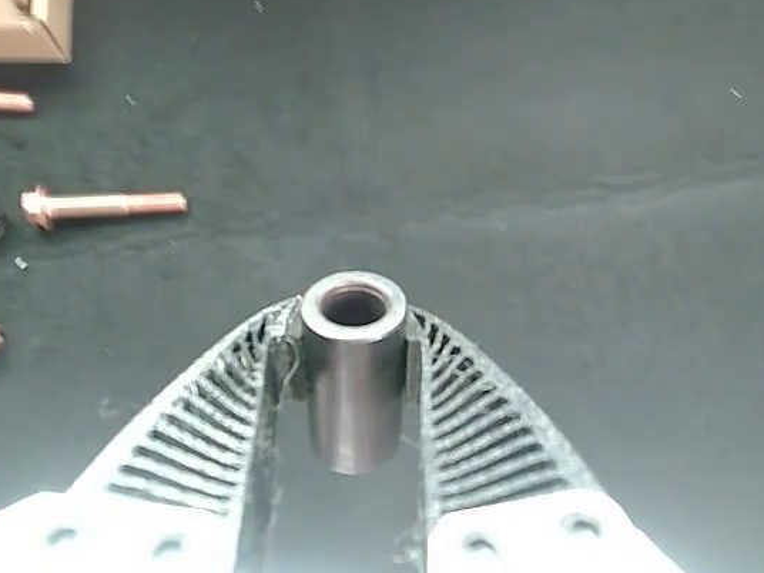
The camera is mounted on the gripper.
Question: The dark sleeve at 355,404 length, in cm?
Answer: around 4.4 centimeters

Question: In the real world, how wide is the dark sleeve at 355,404, in cm?
Answer: around 2.1 centimeters

Question: What's the distance to the dark sleeve at 355,404 from the camera position, in cm?
Answer: around 12.8 centimeters

